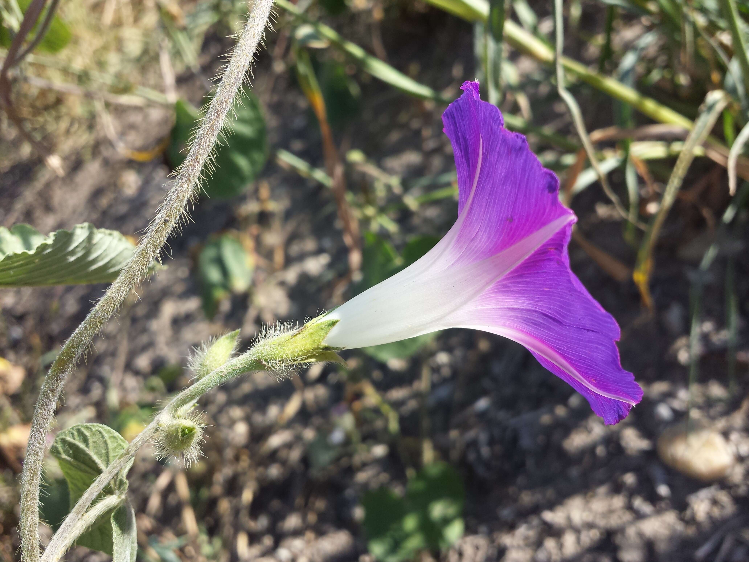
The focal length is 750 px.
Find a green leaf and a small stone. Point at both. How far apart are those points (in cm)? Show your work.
Green leaf: at (87, 467), depth ≈ 10.9 cm
Small stone: at (696, 452), depth ≈ 16.5 cm
Difference across the image ≈ 11.3 cm
Depth difference = 16.5 − 10.9 = 5.6 cm
Distance = √(difference across the image² + depth difference²) = √(11.3² + 5.6²) = 12.6 cm
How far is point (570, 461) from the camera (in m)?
0.183
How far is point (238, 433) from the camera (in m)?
0.228
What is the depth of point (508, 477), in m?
0.191
